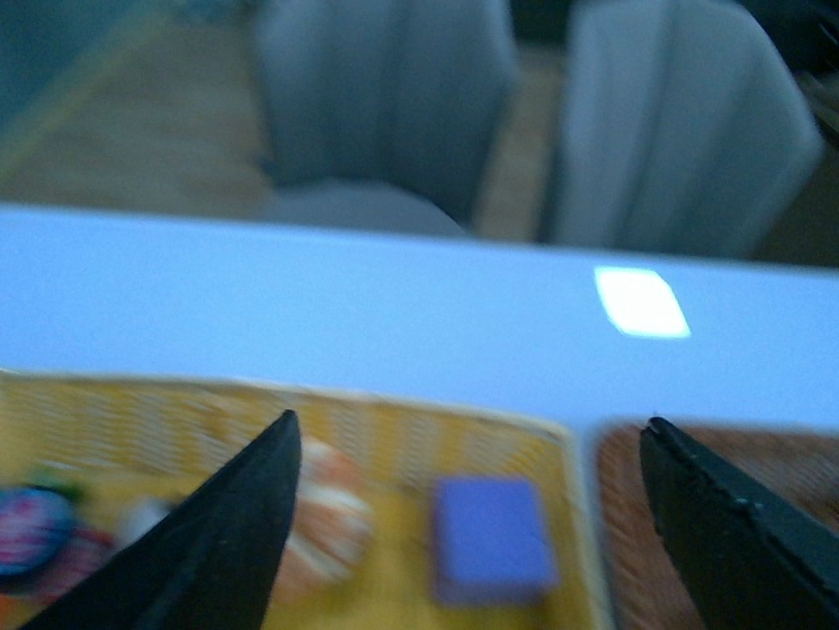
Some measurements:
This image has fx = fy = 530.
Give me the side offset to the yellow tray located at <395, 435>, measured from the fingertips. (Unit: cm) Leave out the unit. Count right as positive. -2.4
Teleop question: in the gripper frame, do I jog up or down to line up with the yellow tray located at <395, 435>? down
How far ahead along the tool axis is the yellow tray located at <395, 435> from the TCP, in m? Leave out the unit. 0.190
